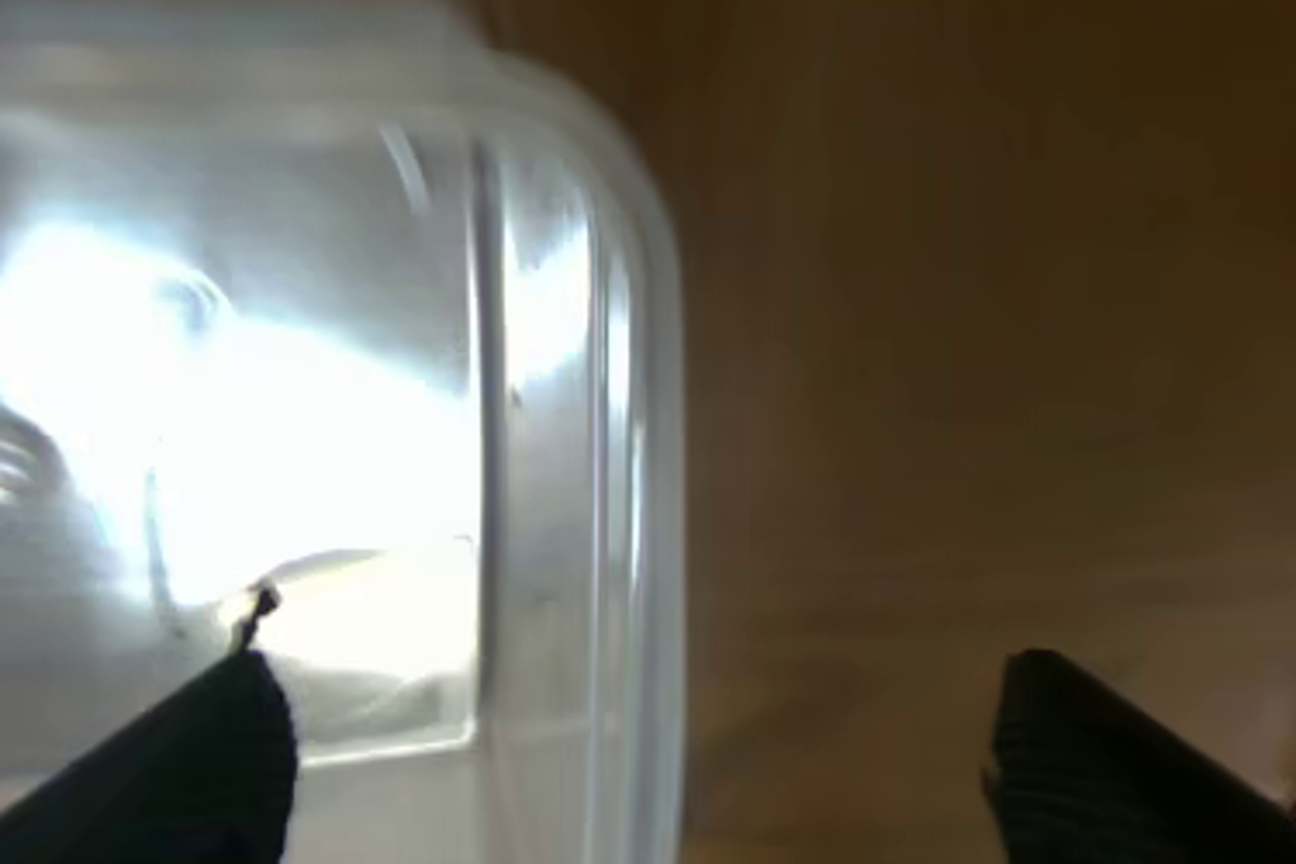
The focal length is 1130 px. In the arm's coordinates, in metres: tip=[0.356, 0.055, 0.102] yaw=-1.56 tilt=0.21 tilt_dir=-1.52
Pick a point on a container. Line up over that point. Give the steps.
Container: at (98, 305)
Going straight down, the gripper lands at: (498, 266)
Offset right in the image ≈ -0.068 m
Offset up in the image ≈ -0.002 m
Image right, in the arm's axes = (cos(yaw), sin(yaw)) = (cos(-1.56), sin(-1.56)) = (0.011, -1.000)
Image up, in the arm's axes = (-sin(yaw), cos(yaw)) = (1.000, 0.011)
Move = offset right * image right + offset up * image up = -0.068 * (0.011, -1.000) + (-0.002) * (1.000, 0.011) = (-0.003, 0.068) m
New position = tip + move = (0.356, 0.055) + (-0.003, 0.068) = (0.353, 0.123) m
Length of the move = sqrt((-0.003)^2 + 0.068^2) = 0.068 m
Lined up before moving (within 0.02 m)? 0.068 >= 0.02, so no
